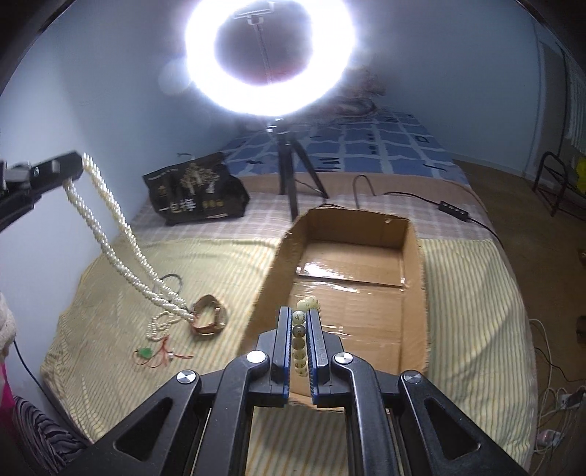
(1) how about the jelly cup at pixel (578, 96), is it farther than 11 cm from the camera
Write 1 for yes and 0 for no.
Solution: jelly cup not visible
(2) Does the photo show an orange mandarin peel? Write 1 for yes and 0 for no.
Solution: 0
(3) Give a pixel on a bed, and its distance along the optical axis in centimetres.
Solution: (469, 293), 25 cm
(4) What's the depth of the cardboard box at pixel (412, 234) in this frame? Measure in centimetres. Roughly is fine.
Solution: 28
